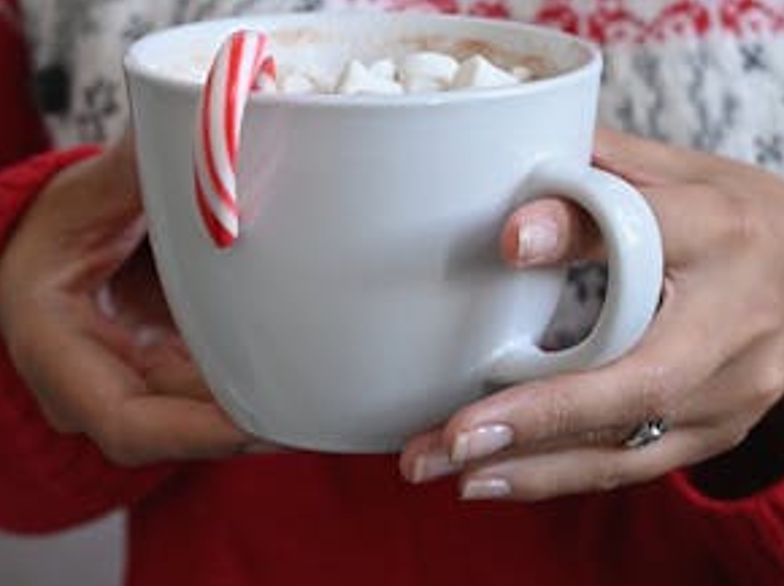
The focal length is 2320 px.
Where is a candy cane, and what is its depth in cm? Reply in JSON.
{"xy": [225, 130], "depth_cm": 61.2}
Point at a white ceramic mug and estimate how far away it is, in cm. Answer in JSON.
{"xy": [379, 225], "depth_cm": 62.9}
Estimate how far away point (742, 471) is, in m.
0.86
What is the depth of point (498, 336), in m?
0.67
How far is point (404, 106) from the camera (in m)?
0.61
